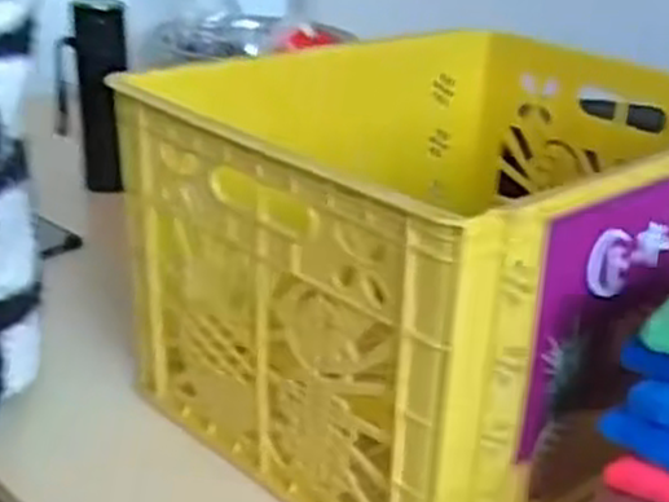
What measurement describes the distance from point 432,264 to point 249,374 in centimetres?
24.7

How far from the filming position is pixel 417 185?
3.741ft

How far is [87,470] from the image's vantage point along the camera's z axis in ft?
2.78

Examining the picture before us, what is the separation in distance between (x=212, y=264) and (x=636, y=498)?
1.223ft

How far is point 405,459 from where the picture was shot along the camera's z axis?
68.0 cm

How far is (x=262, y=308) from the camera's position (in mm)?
766

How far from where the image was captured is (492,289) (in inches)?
24.78

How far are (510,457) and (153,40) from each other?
4.461 feet

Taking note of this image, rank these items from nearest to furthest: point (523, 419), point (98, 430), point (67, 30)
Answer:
point (523, 419)
point (98, 430)
point (67, 30)

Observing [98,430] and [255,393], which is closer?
[255,393]

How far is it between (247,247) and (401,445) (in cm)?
19.2

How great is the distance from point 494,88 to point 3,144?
0.57 m

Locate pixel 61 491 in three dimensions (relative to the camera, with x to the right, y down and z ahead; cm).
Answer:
(-22.0, 19.4, 81.4)

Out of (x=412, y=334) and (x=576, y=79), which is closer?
(x=412, y=334)

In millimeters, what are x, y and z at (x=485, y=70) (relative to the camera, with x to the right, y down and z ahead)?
(173, -204, 1160)

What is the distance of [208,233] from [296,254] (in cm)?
10.9

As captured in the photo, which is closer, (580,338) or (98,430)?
(580,338)

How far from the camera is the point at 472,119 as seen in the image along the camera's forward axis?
1.17 meters

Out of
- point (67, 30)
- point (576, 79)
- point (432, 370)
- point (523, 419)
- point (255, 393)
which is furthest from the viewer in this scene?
point (67, 30)

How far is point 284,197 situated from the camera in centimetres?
70.3

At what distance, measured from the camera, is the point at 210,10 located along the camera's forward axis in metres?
1.98

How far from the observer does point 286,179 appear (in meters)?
0.70

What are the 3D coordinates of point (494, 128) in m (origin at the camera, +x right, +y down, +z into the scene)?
(0.188, -0.142, 1.185)
